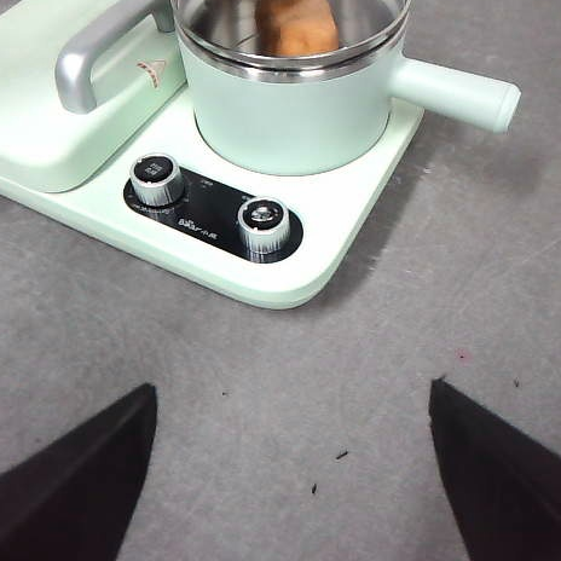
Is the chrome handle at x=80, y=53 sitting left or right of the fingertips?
Left
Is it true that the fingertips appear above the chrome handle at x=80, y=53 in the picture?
No
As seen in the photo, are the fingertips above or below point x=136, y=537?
Above
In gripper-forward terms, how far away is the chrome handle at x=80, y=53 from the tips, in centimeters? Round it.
Approximately 29 cm
